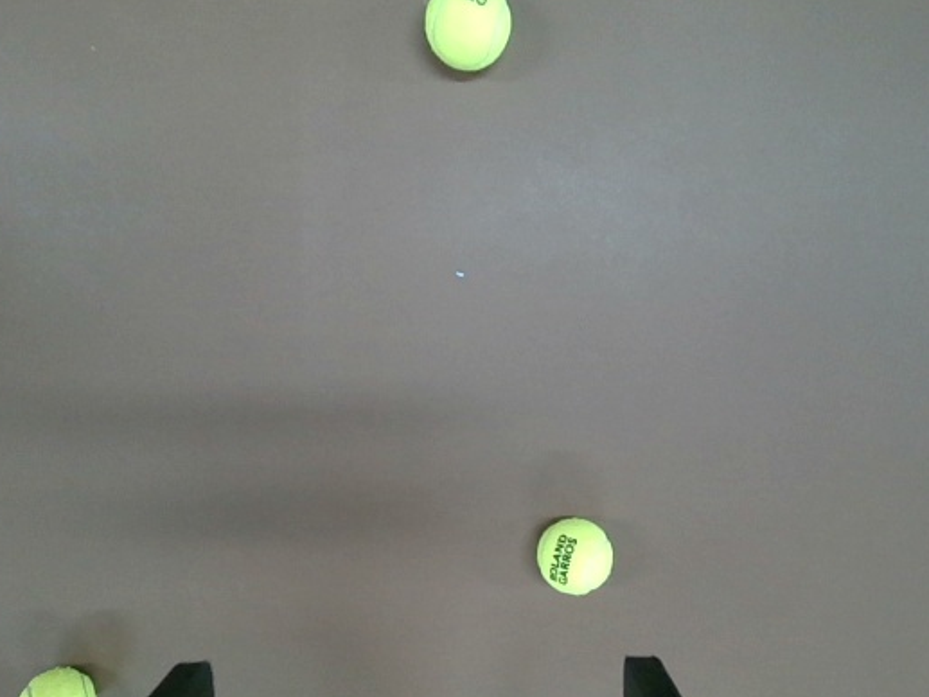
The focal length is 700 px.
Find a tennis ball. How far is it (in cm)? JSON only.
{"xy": [468, 15], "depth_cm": 53.0}
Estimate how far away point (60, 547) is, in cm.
67.2
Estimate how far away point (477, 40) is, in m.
0.54
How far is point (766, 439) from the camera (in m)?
0.65
